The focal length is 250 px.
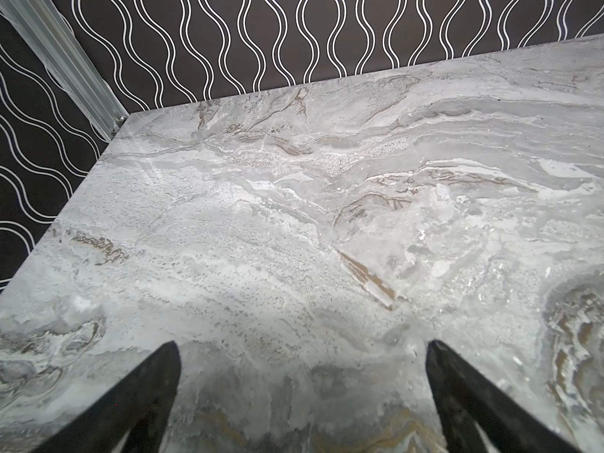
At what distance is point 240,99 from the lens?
0.358 m

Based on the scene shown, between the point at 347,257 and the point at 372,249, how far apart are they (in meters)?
0.019

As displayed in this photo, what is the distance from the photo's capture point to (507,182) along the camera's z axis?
0.664ft

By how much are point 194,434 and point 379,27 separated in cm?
45.6

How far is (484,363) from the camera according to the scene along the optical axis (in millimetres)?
135

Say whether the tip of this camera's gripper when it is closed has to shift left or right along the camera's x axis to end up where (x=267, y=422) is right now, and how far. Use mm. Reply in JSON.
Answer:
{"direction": "left", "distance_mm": 19}

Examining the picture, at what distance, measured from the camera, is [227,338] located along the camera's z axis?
0.163 meters

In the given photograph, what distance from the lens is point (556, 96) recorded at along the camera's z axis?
0.856 feet

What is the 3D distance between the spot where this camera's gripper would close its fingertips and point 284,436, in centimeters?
6.1

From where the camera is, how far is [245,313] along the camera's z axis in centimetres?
17.1

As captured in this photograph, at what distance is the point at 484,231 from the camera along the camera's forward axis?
17.9 centimetres

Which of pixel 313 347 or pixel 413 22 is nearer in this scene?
pixel 313 347

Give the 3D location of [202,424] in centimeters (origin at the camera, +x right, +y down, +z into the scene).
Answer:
(-5.3, 9.7, 13.8)

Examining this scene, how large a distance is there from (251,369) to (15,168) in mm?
356

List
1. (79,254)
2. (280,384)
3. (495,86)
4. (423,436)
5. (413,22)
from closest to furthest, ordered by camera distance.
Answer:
(423,436), (280,384), (79,254), (495,86), (413,22)

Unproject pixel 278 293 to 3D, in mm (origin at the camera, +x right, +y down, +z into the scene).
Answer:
(-16, 43, 176)

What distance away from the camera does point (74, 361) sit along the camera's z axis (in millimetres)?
169

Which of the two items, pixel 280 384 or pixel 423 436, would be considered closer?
pixel 423 436

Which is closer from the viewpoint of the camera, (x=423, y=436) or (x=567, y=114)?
(x=423, y=436)

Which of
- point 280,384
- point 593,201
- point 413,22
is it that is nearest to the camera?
point 280,384

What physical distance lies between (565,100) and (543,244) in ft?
0.636

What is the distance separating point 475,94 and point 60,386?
436 mm

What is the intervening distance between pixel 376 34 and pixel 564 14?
266mm

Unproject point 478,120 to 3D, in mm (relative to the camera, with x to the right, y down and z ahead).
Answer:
(182, -103, 255)

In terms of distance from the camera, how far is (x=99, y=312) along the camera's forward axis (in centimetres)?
18.7

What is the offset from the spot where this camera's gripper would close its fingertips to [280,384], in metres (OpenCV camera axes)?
(-0.013, 0.034, 0.048)

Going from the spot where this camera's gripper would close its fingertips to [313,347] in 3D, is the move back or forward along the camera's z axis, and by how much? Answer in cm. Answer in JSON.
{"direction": "forward", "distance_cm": 5.6}
